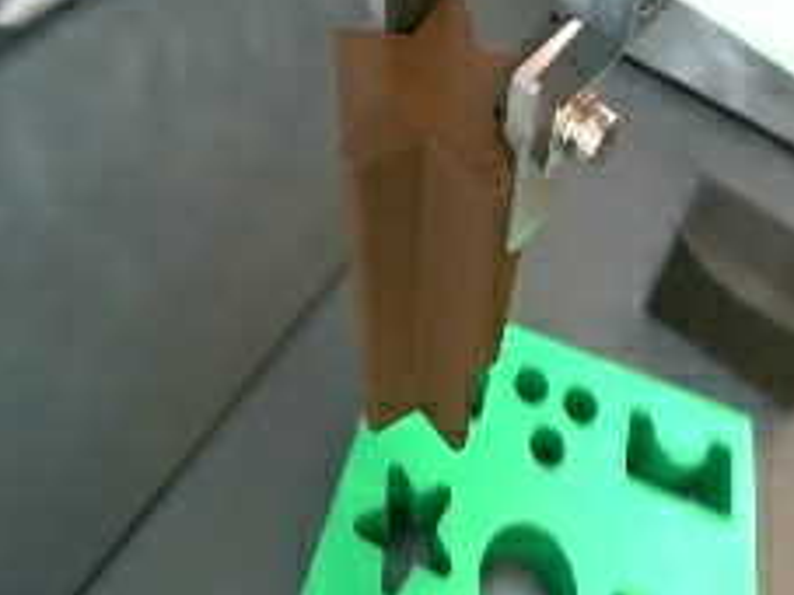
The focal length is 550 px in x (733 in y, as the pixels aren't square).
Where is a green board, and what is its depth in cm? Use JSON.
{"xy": [624, 495], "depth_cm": 31.6}
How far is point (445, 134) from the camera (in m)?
0.126
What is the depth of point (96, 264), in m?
0.336
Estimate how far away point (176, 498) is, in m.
0.358
